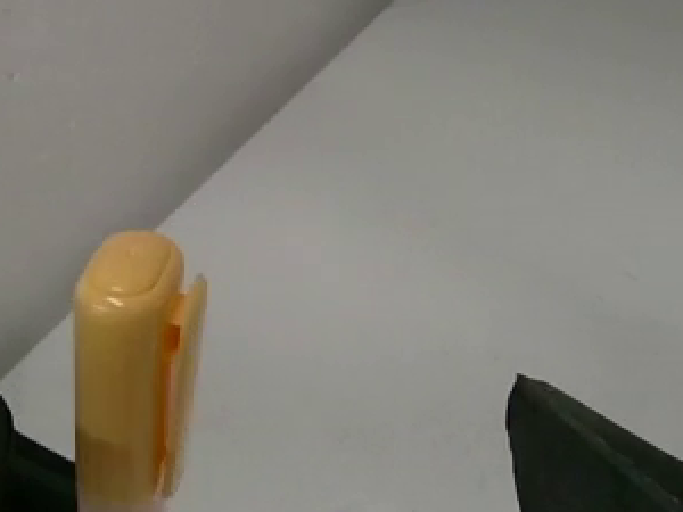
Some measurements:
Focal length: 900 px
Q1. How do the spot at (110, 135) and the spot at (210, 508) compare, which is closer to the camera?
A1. spot at (210, 508)

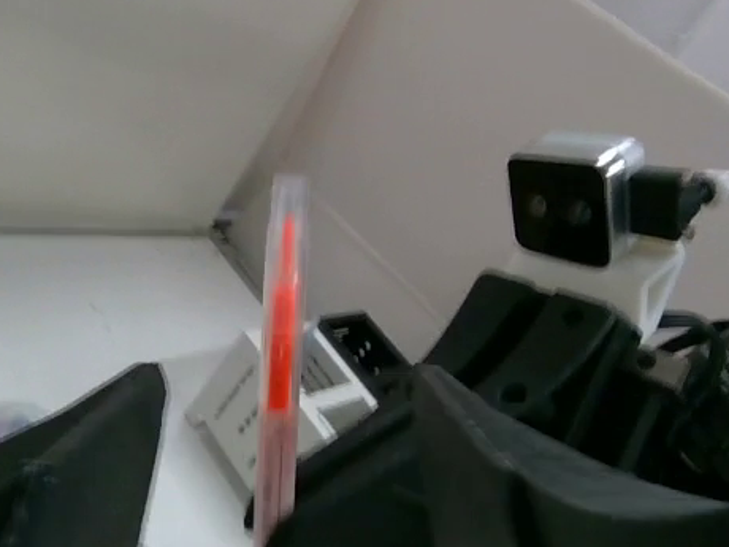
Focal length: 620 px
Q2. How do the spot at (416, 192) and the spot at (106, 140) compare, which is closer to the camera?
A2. spot at (106, 140)

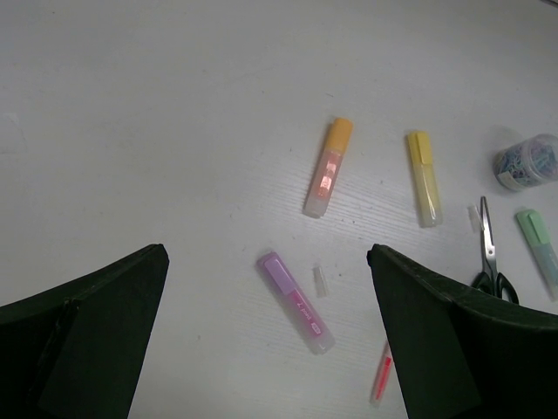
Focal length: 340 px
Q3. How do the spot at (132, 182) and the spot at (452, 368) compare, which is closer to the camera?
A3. spot at (452, 368)

